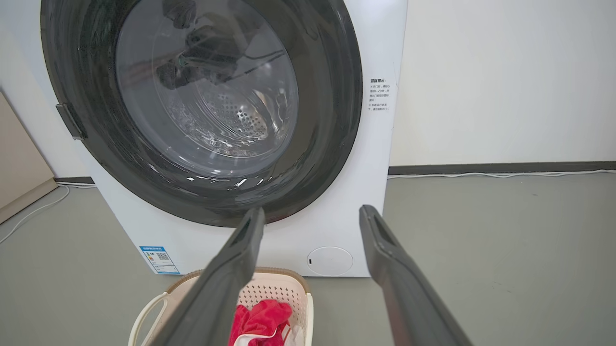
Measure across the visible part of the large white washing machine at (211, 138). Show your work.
Actual span ≈ 53.0 cm
Edge pixels: (74, 138), (390, 138)
Span in the image = 390 − 74 = 316 px
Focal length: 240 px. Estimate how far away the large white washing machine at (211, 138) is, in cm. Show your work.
Distance = focal length × actual span / span in the image = 240 × 53.0 / 316 = 40.3 cm
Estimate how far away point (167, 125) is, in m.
0.441
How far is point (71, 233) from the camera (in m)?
0.859
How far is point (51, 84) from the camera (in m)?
0.352
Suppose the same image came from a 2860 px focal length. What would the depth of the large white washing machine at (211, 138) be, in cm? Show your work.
Distance = focal length × actual span / span in the image = 2860 × 53.0 / 316 = 479.7 cm
